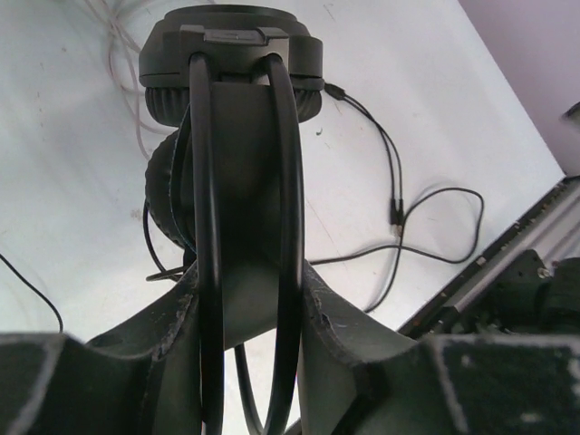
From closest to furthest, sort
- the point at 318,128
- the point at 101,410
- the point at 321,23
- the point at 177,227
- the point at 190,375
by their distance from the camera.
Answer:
the point at 101,410, the point at 190,375, the point at 177,227, the point at 318,128, the point at 321,23

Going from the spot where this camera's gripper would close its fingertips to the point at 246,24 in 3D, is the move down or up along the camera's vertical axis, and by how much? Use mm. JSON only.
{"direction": "up", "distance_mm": 96}

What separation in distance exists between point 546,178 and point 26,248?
71.5 centimetres

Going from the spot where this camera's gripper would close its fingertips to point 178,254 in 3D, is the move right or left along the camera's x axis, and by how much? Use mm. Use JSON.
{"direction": "left", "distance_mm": 100}

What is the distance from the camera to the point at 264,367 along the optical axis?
1.296ft

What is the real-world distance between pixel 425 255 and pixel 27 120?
477mm

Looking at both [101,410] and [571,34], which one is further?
[571,34]

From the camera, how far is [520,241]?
58.7 centimetres

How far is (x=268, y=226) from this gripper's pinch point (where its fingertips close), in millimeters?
29

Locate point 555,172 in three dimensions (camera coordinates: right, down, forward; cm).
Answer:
(42.1, -7.2, 65.1)

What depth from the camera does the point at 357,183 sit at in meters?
0.494

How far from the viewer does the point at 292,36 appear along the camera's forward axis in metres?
0.168

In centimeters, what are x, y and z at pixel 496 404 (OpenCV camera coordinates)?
(1.7, 1.5, 3.3)

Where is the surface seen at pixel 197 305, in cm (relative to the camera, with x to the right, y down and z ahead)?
(-2.4, 2.3, 10.0)

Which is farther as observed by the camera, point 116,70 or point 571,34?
point 571,34

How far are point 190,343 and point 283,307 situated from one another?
3.1 cm

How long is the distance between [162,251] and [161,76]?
24.6 centimetres

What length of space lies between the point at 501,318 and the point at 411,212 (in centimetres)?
17.5

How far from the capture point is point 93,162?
1.224 ft

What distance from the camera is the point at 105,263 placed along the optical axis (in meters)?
0.360

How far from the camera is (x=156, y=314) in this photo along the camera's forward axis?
0.086 meters

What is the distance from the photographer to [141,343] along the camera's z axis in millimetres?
68

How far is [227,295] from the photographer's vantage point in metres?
0.121

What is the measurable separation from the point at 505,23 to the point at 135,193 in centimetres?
64.8

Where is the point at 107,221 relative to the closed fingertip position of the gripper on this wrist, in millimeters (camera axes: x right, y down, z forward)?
(-165, -14, 219)

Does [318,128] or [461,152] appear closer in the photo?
[318,128]

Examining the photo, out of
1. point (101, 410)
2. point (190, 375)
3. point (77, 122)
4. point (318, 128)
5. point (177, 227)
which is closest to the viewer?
point (101, 410)
